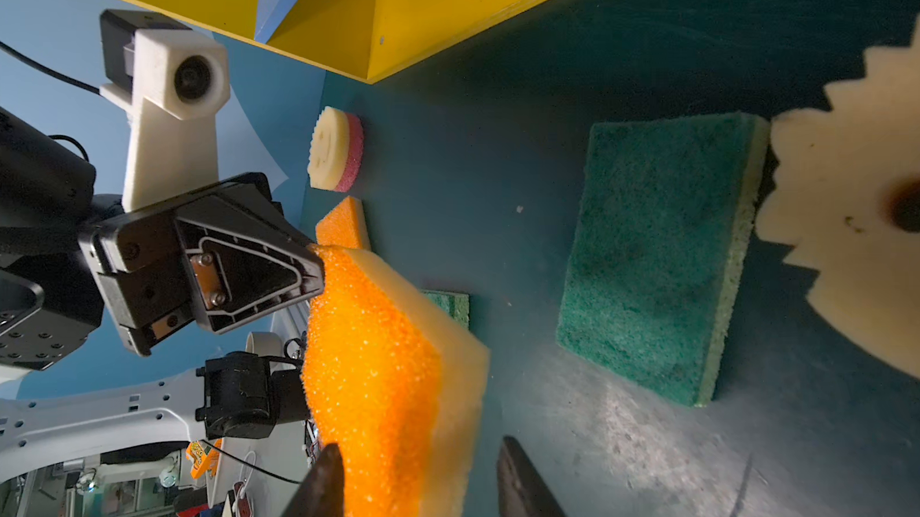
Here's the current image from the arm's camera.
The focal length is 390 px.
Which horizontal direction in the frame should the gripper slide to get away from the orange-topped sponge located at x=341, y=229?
right

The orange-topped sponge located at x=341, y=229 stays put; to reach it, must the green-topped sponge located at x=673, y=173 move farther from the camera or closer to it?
farther

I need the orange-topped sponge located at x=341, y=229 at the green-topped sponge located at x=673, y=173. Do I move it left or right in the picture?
right

